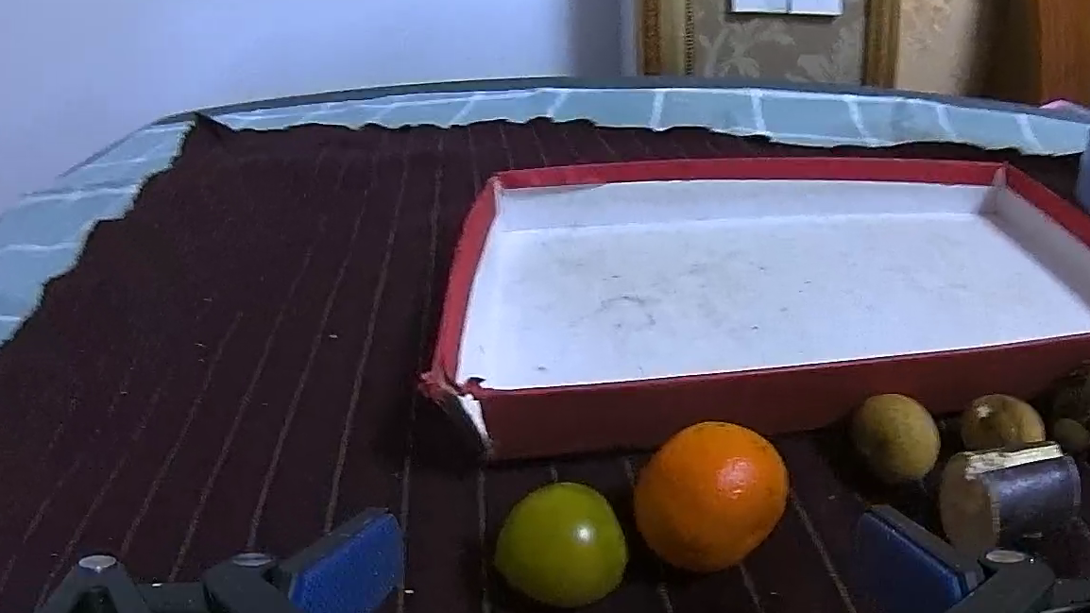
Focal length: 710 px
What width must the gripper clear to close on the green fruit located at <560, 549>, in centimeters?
About 3 centimeters, judging by the image.
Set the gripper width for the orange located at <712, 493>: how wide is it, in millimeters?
Close to 42 millimeters.
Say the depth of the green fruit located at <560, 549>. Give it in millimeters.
170 millimeters or so.
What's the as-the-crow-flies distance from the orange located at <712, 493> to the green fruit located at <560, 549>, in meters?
Around 0.04 meters.
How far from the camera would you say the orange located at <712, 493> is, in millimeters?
The depth is 174 millimeters.
